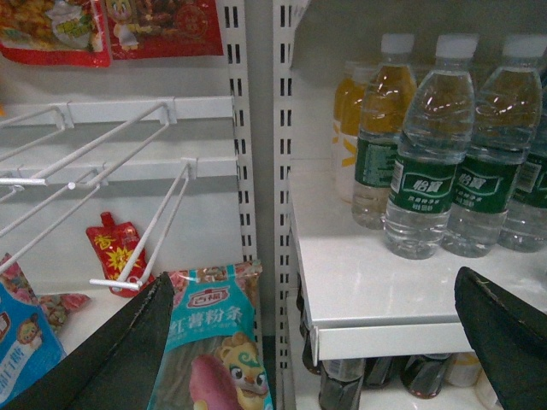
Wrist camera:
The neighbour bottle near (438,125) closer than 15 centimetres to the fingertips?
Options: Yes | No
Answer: No
